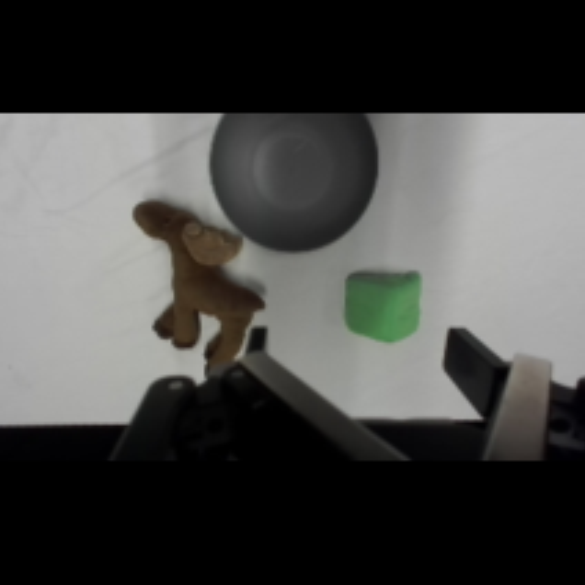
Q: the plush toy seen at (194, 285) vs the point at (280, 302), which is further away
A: The point at (280, 302).
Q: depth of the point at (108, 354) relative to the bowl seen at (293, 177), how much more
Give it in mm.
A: About 85 millimeters.
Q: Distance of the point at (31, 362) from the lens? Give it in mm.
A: About 477 millimeters.
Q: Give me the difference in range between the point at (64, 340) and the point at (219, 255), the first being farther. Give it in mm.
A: About 91 millimeters.
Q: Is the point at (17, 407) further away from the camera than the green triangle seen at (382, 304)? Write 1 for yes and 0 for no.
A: 1
